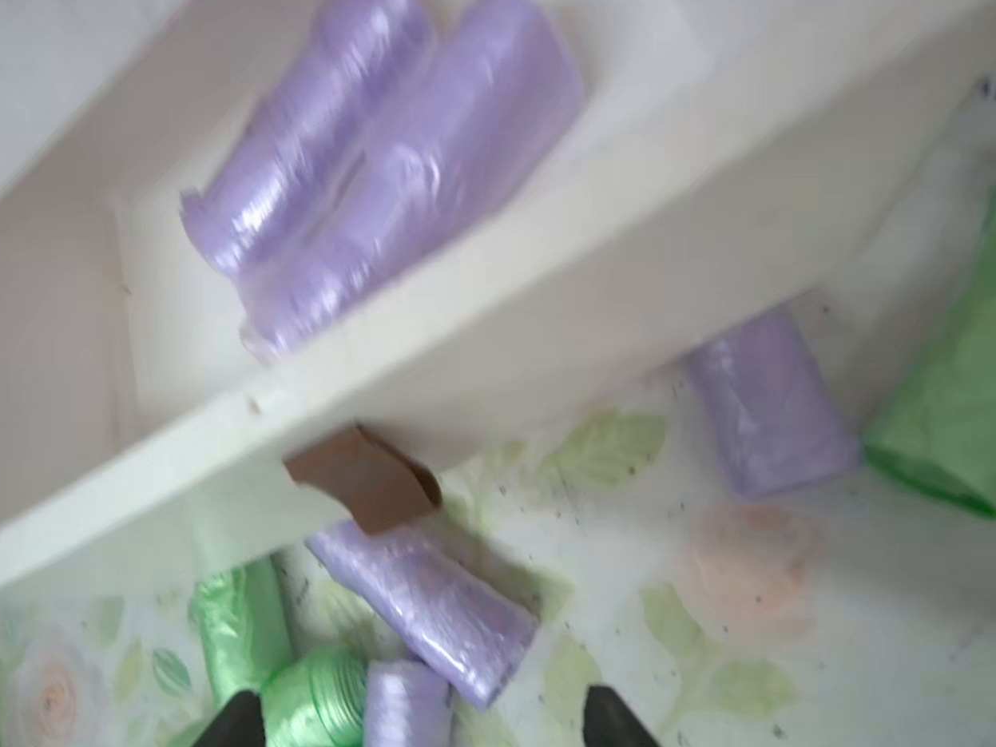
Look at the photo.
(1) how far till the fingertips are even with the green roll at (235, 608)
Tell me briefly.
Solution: Estimated 119 mm.
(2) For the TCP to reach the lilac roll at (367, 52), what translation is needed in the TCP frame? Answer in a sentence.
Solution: It needs 18 mm to the left, 104 mm up and 124 mm forward.
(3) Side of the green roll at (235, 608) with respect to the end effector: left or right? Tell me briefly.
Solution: Going by the photo, left.
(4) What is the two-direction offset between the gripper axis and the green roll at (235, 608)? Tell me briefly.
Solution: Go 87 mm to the left and 101 mm down.
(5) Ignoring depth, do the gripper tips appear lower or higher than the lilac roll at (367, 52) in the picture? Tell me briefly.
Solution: In the picture, the gripper tips appear lower than the lilac roll at (367, 52).
